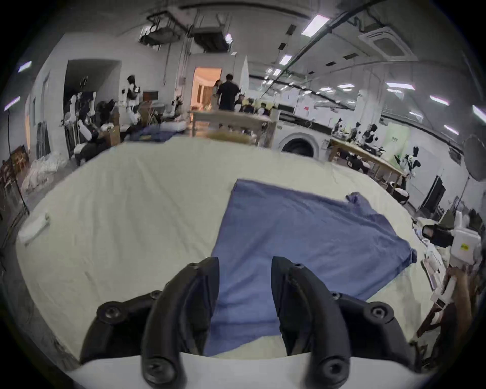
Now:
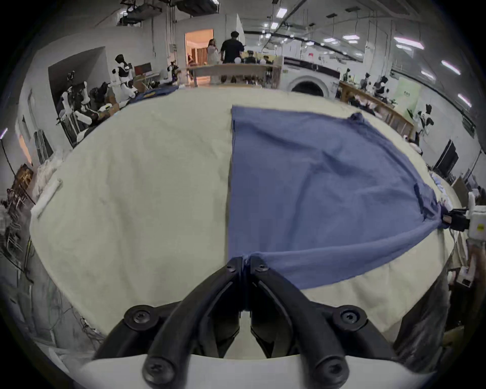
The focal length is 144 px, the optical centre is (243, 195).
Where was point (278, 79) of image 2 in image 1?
[272, 133]
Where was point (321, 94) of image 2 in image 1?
[311, 152]
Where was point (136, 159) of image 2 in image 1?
[121, 234]
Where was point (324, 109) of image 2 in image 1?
[312, 177]
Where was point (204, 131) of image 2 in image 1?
[187, 215]
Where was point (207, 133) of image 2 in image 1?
[189, 219]
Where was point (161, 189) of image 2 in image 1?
[144, 282]
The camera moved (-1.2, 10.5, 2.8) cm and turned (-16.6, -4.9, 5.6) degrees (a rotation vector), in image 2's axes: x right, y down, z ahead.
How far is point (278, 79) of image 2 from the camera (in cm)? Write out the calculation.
In image 1: (272, 133)
Lens distortion: too large to triangulate
Depth by eye ~ 100.5 cm
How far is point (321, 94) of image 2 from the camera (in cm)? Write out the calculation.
In image 1: (311, 152)
Lens distortion: too large to triangulate
Depth by eye ~ 105.0 cm
